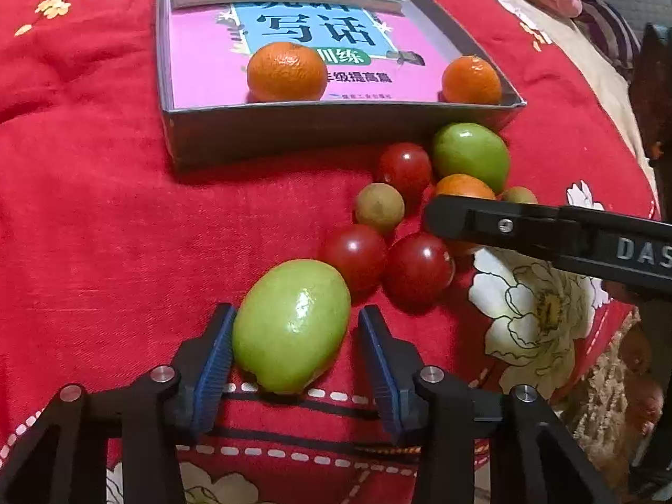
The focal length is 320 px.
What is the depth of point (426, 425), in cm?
6.3
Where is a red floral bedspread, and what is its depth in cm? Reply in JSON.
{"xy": [52, 254], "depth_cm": 10.5}
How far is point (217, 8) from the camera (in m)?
0.191
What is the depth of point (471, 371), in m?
0.132
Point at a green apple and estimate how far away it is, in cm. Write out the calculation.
Location: (291, 320)
Opposite edges: (243, 301), (339, 347)
Size in pixels = √((339 − 243)² + (347 − 301)²) = 106 px
Actual size ≈ 3.6 cm
Distance = focal length × actual size ÷ size in pixels = 320 × 3.6 ÷ 106 = 10.9 cm
